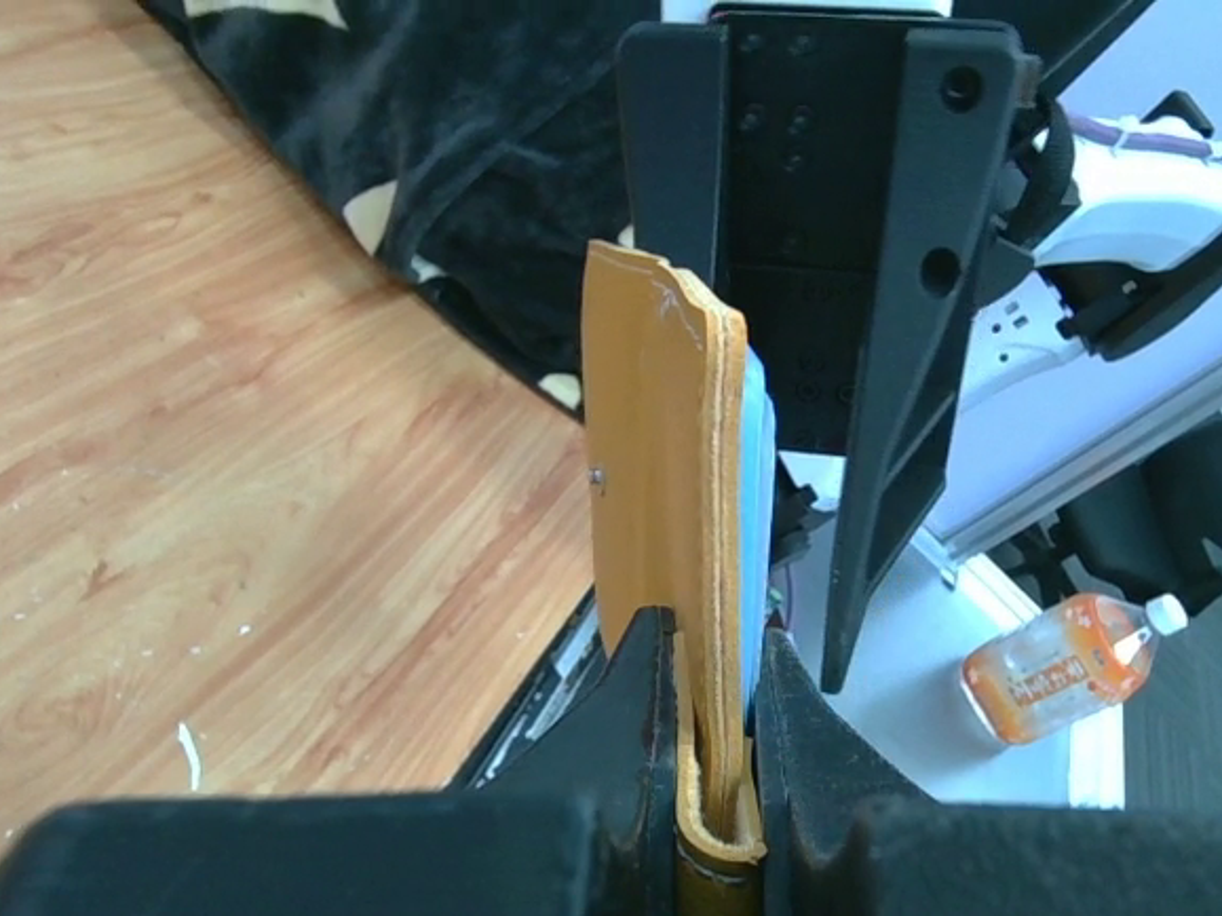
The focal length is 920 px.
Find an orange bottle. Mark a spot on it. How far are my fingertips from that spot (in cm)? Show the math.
Where the fingertips would meet: pixel (723, 629), depth ~ 14.9 cm
Orange bottle: pixel (1062, 665), depth ~ 79.1 cm
Forward = object depth - fingertip depth = 79.1 - 14.9 = 64.2 cm
Right of the fingertips ~ 29.2 cm
Down from the fingertips ~ 11.2 cm
Straight-line distance = sqrt(forward**2 + right**2 + down**2) = sqrt(64.2**2 + 29.2**2 + 11.2**2) = 71.4 cm
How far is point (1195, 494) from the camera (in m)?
2.511
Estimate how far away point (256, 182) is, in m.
0.639
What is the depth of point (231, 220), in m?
0.608
